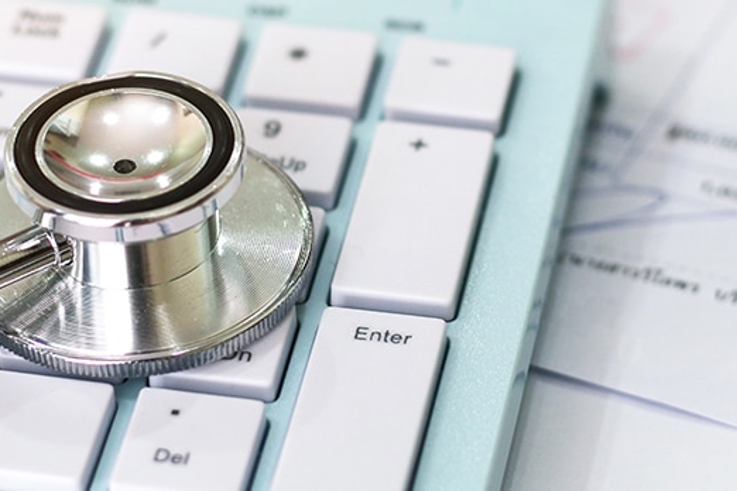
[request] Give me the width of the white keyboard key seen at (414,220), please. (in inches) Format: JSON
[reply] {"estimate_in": 0.7}
